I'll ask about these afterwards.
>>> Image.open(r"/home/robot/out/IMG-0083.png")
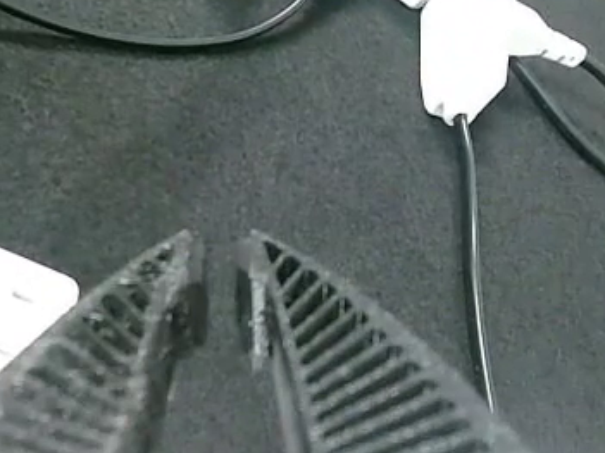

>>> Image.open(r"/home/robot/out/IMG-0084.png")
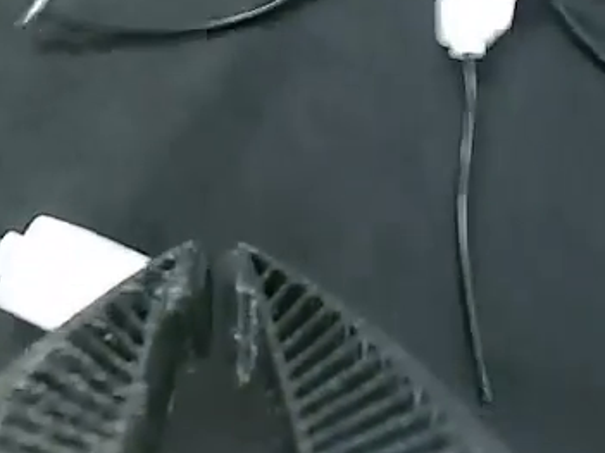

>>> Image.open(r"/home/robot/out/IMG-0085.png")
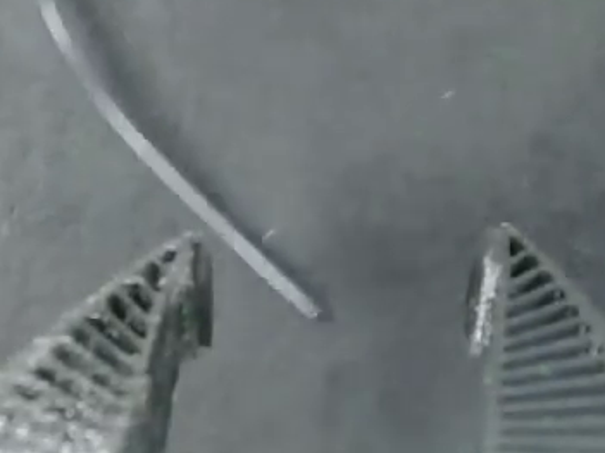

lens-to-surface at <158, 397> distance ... 10 centimetres
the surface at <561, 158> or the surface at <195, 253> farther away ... the surface at <561, 158>
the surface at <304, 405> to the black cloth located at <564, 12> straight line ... 10 centimetres
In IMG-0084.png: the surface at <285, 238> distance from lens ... 28 centimetres
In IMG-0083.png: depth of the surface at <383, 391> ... 10 centimetres
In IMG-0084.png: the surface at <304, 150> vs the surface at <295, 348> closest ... the surface at <295, 348>
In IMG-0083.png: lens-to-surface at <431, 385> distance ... 10 centimetres
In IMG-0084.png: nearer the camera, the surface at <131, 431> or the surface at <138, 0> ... the surface at <131, 431>
